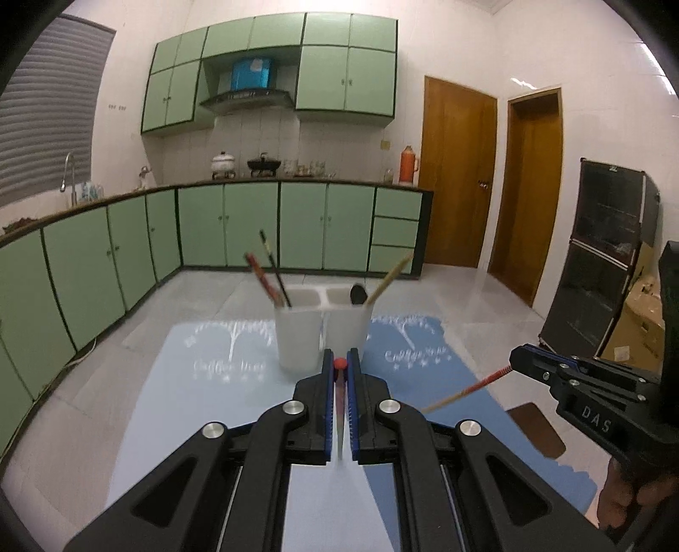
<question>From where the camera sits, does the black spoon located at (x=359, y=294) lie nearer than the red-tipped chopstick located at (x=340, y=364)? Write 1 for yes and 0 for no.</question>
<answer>0</answer>
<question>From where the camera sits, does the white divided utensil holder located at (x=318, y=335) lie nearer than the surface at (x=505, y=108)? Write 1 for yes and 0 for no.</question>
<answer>1</answer>
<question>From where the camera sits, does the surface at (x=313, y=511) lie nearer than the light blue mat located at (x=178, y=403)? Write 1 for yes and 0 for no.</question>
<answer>1</answer>
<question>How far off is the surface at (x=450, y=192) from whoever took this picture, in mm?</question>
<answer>2375</answer>
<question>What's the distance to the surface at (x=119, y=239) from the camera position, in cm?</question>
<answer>114.7</answer>
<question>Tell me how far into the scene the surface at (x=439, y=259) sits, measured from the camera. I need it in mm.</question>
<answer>2680</answer>
